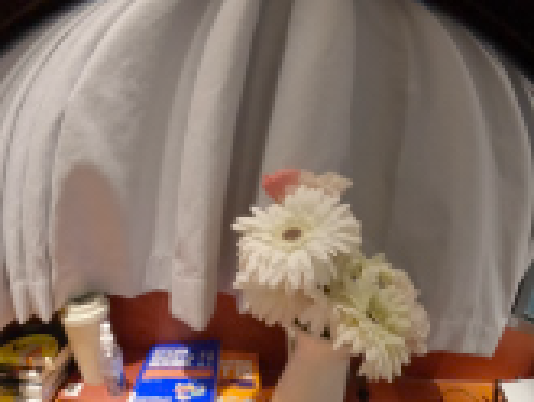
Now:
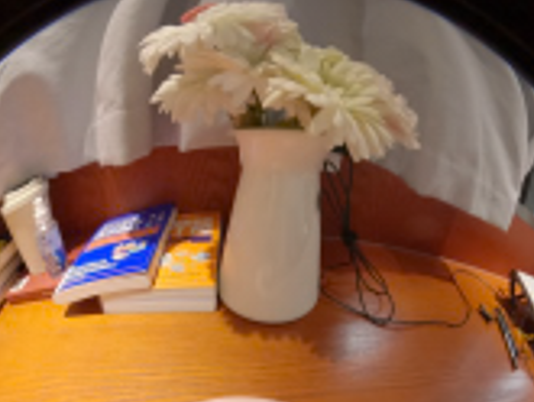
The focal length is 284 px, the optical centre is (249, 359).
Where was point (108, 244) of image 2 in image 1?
[167, 378]
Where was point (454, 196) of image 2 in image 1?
[448, 344]
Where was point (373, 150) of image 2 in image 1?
[394, 370]
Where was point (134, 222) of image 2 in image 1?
[185, 355]
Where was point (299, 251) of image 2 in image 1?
out of view
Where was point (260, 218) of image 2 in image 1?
[304, 392]
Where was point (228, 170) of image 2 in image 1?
hidden
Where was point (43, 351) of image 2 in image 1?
out of view
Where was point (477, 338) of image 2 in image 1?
out of view
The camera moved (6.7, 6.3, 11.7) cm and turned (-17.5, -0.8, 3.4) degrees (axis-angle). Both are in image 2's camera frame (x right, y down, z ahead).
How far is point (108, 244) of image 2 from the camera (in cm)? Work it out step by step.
In image 1: (167, 378)
Lens distortion: too large to triangulate
Depth ≈ 35.3 cm
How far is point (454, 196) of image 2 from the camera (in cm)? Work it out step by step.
In image 1: (448, 344)
Lens distortion: too large to triangulate
Depth ≈ 26.4 cm
